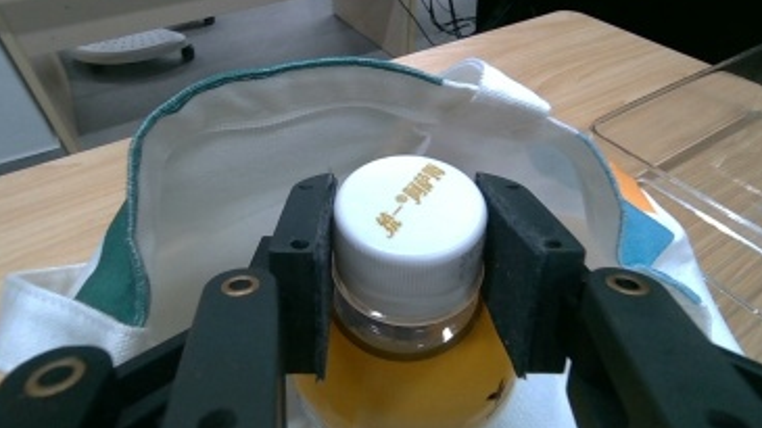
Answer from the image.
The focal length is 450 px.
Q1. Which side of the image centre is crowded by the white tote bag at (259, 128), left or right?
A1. left

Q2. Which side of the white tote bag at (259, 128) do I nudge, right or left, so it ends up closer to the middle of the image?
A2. left

